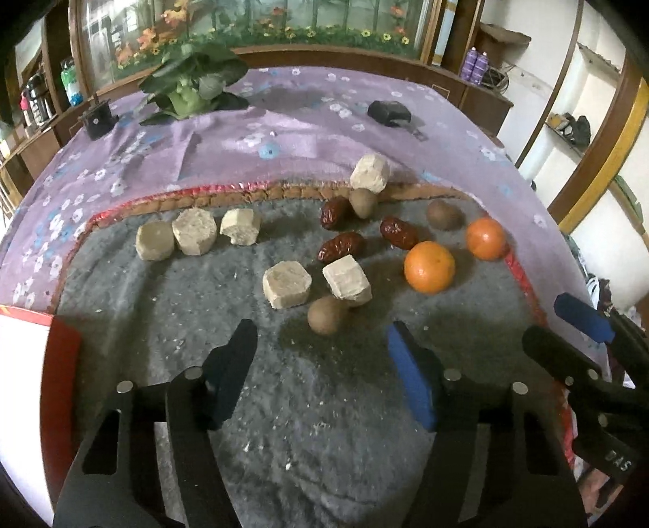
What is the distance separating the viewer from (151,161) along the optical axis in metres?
0.221

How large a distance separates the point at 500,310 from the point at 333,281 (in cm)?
13.2

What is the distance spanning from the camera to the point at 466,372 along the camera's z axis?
126mm

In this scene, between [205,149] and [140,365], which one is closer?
[140,365]

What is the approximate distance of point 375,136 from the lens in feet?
0.895

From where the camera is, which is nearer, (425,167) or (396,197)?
(396,197)

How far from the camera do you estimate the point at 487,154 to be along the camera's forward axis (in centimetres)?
29.1

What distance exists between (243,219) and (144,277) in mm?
81

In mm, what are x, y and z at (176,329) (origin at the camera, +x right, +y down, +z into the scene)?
(-85, 37, 126)

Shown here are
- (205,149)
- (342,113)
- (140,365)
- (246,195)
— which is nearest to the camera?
(140,365)

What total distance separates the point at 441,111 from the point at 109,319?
1.816 ft

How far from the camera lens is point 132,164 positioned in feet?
0.708

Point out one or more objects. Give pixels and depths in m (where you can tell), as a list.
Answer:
- purple flowered cloth (284,134): 0.228 m
- red-and-white box (29,357)
- small black pot (97,117)
- grey mat (284,385): 0.118 m
- leafy green vegetable (191,87): 0.231 m

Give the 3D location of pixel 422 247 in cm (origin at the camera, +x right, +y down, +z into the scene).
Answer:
(6.2, -1.1, 14.5)

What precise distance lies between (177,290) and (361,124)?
0.288m

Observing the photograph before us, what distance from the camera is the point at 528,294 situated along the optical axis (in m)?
0.159

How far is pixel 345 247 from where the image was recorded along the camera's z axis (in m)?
0.154

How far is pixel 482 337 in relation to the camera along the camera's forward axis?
0.139 meters
